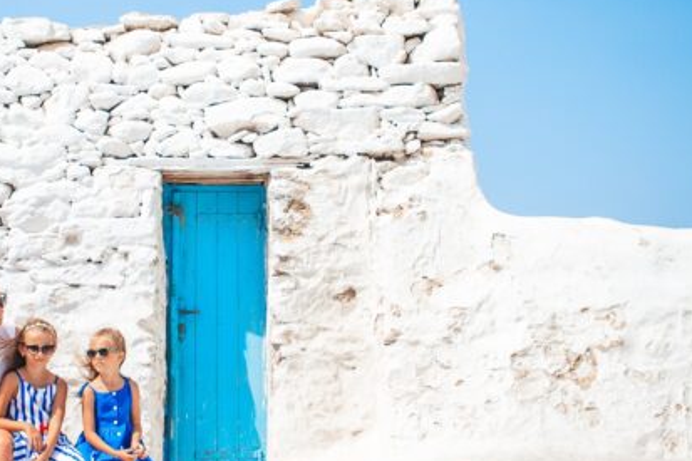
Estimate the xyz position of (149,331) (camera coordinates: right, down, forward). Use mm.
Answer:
(-1095, 560, 4684)

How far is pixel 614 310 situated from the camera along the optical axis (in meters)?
4.44

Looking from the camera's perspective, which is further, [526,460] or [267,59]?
[267,59]

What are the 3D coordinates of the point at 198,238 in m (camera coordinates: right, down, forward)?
(-0.90, 0.05, 5.09)

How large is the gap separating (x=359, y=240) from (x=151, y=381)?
1.42 meters

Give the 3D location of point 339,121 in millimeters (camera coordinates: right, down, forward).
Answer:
(-42, -652, 5040)

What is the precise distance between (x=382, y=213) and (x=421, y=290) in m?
0.51

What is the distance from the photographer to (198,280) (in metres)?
5.05

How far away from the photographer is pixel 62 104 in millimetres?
4930

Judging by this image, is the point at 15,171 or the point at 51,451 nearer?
the point at 51,451

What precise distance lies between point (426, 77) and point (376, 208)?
85cm

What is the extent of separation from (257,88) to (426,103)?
3.34 ft

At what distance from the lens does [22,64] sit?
16.4ft

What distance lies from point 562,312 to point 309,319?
138 centimetres

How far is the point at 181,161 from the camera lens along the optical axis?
194 inches

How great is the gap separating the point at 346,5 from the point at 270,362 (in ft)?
7.47

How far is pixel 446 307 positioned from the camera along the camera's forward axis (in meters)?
4.63

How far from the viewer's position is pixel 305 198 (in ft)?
16.3

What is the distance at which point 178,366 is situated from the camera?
4.98 m

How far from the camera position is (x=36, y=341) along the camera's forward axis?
12.2 ft

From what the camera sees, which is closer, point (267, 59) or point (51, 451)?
point (51, 451)
